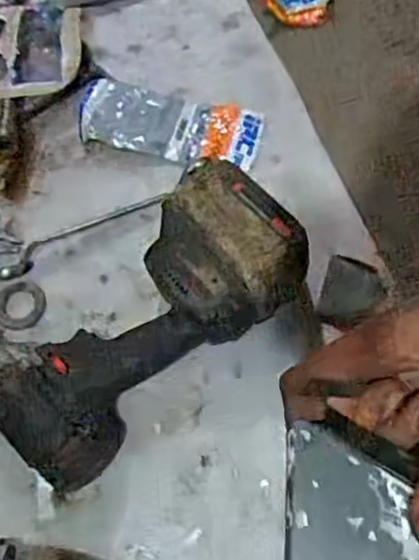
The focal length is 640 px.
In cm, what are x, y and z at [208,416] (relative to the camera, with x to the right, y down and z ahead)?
(-0.1, 10.6, 49.5)

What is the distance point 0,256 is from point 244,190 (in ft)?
0.76

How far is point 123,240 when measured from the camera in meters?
0.58

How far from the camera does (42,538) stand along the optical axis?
18.26 inches

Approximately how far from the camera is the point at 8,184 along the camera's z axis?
617mm

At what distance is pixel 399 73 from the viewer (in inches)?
26.80

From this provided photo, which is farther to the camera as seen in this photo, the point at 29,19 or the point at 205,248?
the point at 29,19

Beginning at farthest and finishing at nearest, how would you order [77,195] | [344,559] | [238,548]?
1. [77,195]
2. [238,548]
3. [344,559]

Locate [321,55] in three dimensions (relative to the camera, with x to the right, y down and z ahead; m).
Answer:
(0.117, -0.233, 0.691)

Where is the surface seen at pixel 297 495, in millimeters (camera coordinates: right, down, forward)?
(35, 86, 251)

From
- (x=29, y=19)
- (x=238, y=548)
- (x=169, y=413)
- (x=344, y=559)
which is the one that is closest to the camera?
(x=344, y=559)

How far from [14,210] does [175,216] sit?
7.36 inches

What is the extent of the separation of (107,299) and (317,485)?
1.123 feet

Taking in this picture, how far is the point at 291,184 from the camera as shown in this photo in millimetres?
609

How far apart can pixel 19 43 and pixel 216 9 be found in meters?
0.21

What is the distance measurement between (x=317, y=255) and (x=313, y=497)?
1.179ft

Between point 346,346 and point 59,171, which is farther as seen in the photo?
point 59,171

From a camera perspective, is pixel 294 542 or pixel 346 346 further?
pixel 346 346

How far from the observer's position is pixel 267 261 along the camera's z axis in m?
0.47

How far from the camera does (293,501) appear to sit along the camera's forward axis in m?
0.25

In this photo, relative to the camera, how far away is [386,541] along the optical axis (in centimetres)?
23.9

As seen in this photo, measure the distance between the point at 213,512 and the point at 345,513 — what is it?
0.23 m

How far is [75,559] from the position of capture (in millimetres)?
451
